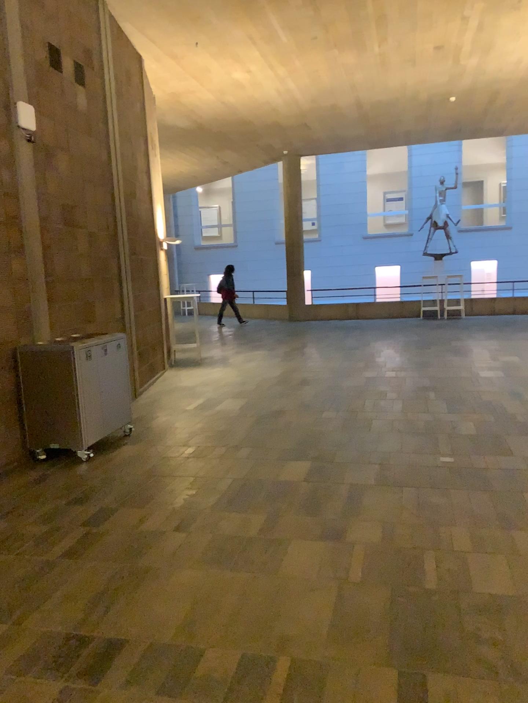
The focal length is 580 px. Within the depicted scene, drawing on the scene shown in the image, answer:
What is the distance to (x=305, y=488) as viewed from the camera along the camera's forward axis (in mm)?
4074

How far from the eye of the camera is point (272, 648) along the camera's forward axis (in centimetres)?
238

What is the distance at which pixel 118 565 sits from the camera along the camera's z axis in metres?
3.12

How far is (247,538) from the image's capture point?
3381 millimetres

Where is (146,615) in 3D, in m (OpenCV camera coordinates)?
(-0.53, 1.24, 2.66)

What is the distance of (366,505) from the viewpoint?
3.76 m

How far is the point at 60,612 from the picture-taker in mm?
2709

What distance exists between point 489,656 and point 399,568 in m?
0.72

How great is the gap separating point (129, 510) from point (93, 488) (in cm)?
57

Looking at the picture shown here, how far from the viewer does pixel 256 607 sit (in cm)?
268

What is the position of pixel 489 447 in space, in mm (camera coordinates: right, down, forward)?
(1807, 829, 4652)

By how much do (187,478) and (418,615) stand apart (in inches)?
87.3

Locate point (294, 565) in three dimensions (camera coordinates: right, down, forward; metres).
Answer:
(0.16, 1.16, 3.05)

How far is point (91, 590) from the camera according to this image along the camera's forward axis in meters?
2.88

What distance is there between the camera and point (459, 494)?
385 cm
